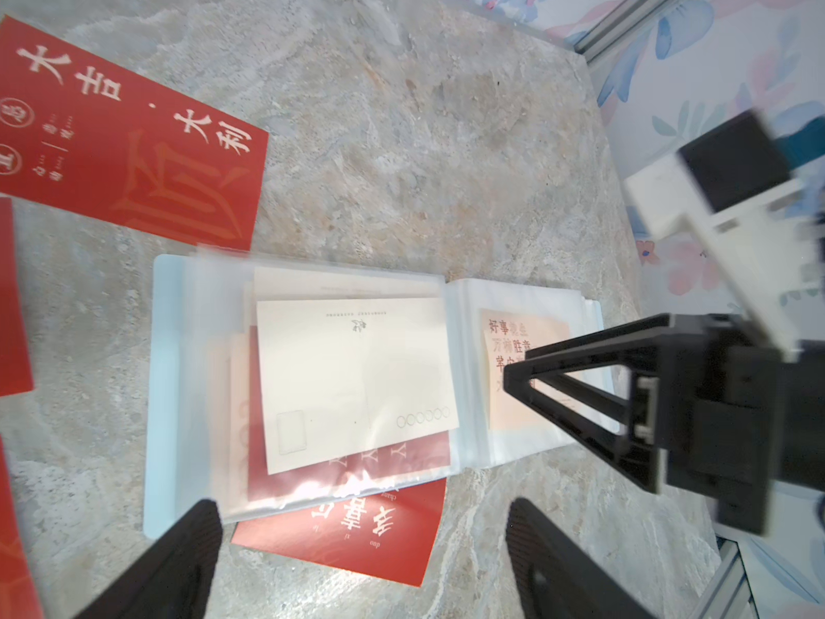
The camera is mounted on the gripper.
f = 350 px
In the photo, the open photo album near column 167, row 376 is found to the left of the gripper.
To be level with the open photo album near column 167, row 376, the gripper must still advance 3.8 in.
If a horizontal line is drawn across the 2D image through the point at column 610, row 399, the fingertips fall below it.
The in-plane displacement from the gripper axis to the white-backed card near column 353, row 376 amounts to 0.3 in to the left and 1.9 in down.
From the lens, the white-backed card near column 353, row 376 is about 8.9 in away.
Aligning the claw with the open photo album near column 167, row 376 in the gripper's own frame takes 4.4 in to the left and 1.1 in down.
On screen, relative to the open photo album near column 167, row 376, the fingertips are lower.
